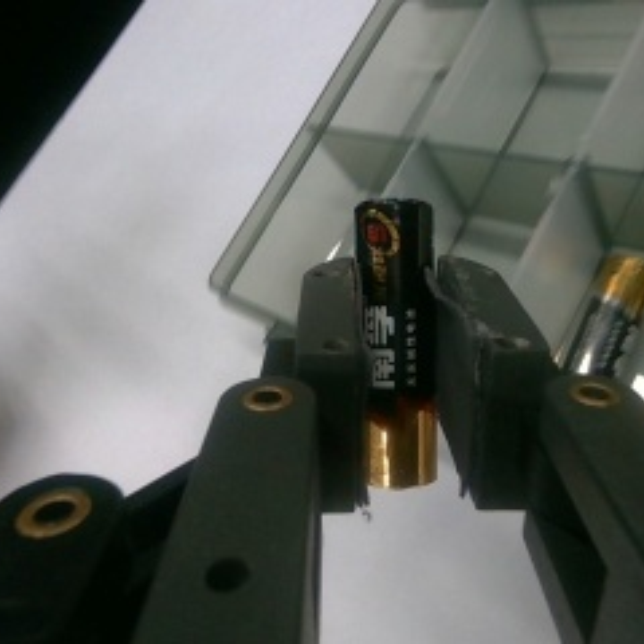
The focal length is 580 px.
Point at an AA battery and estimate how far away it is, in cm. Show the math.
Pixel: (390, 221)
Edges: (393, 199), (398, 486)
Size in the image = √((398 - 393)² + (486 - 199)²) = 287 px
Physical size ≈ 4.9 cm
Depth = focal length · physical size / size in the image = 580 · 4.9 / 287 = 9.9 cm
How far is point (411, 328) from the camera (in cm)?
9.9
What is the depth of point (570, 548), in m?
0.073
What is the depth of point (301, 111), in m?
0.276
